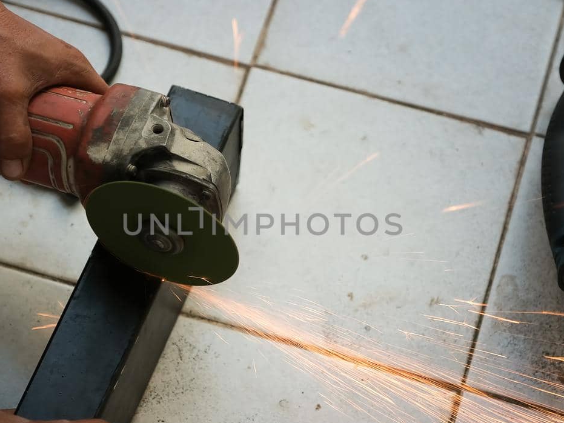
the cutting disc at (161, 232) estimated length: 103 mm
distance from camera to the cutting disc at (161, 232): 650 mm
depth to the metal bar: 706 mm
